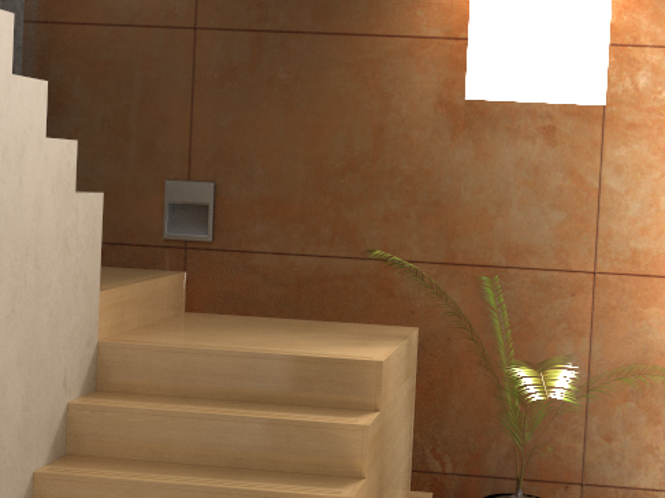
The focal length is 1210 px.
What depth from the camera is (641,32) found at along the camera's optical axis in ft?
16.5

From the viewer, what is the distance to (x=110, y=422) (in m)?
4.24

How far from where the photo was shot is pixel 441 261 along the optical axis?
5244 millimetres

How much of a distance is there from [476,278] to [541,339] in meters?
0.38

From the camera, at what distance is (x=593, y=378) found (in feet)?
16.9

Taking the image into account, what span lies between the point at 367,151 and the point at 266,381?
1326 millimetres

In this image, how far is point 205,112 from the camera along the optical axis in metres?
5.41

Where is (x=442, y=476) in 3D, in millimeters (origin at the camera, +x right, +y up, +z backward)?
(482, -994, -5292)

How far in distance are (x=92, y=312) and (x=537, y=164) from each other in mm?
1958

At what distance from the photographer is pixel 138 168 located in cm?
548

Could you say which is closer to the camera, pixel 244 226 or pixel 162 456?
pixel 162 456

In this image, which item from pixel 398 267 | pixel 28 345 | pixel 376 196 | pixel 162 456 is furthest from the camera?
pixel 376 196

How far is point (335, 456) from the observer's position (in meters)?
4.09

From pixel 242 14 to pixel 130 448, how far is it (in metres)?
2.07

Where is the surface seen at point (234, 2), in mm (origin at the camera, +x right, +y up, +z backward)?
(-425, 1083, -5359)

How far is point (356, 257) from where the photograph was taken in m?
5.31

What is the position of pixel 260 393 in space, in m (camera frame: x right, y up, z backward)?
(-0.25, -0.52, -4.39)

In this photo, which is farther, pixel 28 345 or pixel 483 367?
pixel 483 367

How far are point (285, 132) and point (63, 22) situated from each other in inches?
44.1

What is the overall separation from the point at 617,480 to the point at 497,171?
143 cm

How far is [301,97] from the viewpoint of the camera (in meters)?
5.32

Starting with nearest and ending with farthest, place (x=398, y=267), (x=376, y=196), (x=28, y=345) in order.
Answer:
(x=28, y=345)
(x=398, y=267)
(x=376, y=196)
